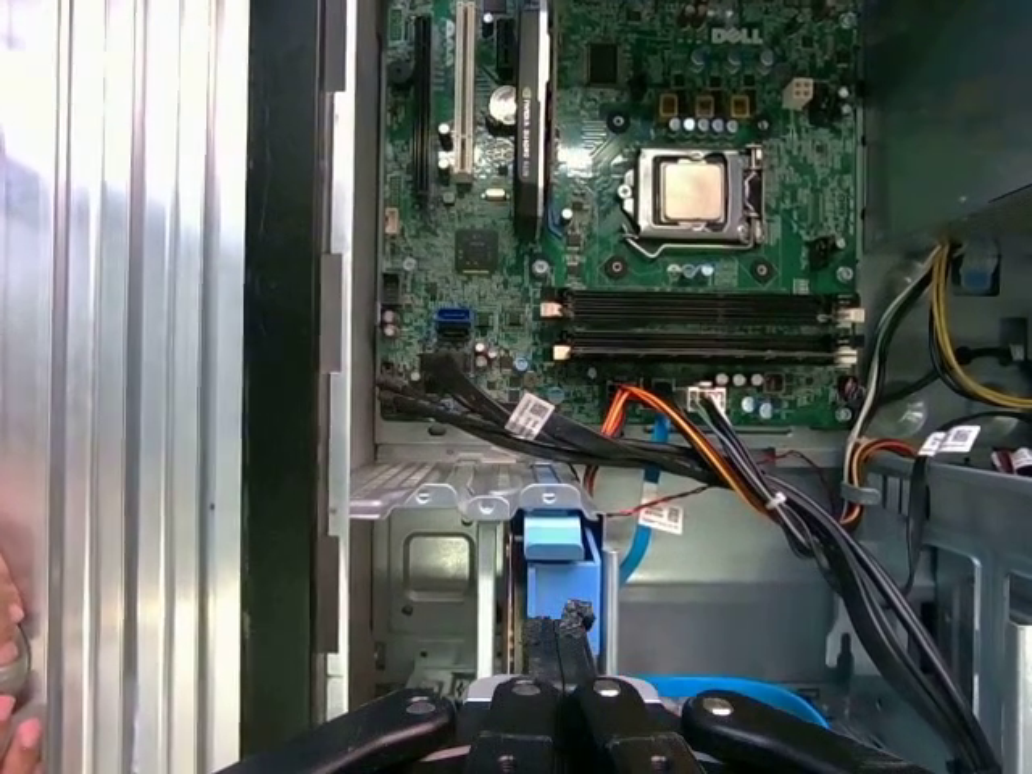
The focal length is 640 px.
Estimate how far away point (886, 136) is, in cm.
32.1
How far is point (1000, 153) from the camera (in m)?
0.244
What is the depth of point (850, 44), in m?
0.328
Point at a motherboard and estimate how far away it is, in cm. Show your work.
Position in the image: (621, 178)
Edge pixels: (382, 214), (858, 214)
Size in the image = 858 - 382 = 476 px
Real size ≈ 24.5 cm
Distance from the camera = focal length · real size / size in the image = 640 · 24.5 / 476 = 32.9 cm
